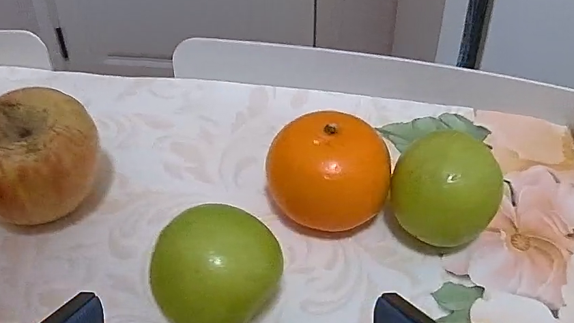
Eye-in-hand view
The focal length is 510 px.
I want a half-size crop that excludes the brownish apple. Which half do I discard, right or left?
Left
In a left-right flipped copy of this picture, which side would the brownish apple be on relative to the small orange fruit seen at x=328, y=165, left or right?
Right
